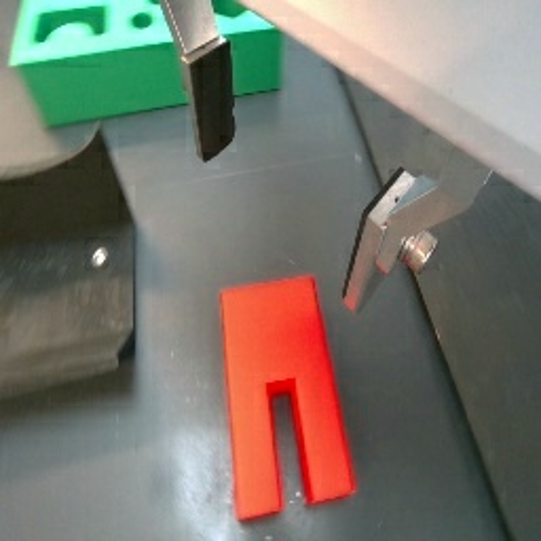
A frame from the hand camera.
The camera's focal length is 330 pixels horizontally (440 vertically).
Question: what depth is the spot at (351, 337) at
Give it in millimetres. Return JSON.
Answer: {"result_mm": 232}

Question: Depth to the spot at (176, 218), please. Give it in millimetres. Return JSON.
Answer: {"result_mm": 269}

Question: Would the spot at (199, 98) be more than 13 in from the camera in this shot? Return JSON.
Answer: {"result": false}

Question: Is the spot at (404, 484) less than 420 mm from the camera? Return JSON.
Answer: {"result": true}

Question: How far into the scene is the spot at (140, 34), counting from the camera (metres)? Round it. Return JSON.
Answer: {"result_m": 0.28}

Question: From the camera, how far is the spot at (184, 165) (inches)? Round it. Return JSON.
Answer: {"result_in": 12}

